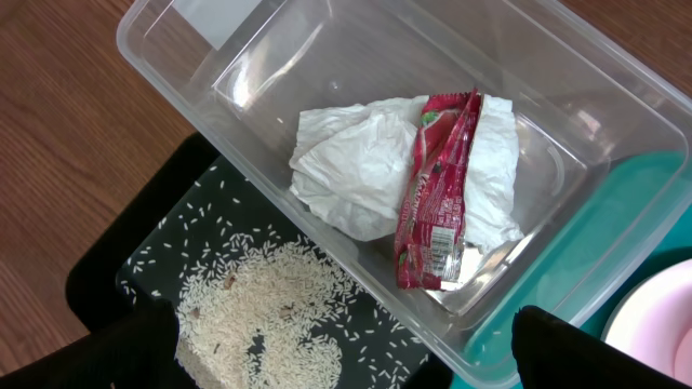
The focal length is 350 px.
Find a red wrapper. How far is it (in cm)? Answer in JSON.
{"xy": [428, 239], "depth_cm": 23.9}
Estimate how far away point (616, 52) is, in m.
0.183
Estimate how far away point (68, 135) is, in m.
0.339
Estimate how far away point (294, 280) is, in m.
0.296
